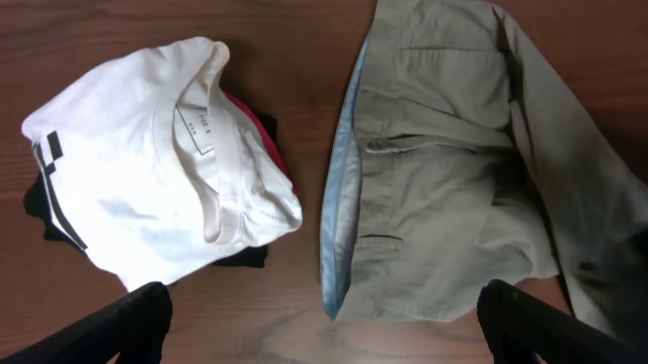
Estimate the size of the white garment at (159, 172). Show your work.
Actual size ≈ 20.2 cm
Edges: (113, 60), (199, 268)
Size in the image = sqrt((199 - 113)^2 + (268 - 60)^2) = 225 px
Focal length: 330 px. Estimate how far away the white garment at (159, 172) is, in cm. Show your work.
Depth = focal length * actual size / size in the image = 330 * 20.2 / 225 = 29.6 cm
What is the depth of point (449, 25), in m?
0.45
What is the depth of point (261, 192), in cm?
31.4
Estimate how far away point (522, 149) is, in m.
0.40
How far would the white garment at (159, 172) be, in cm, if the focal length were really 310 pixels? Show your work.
Depth = focal length * actual size / size in the image = 310 * 20.2 / 225 = 27.8 cm
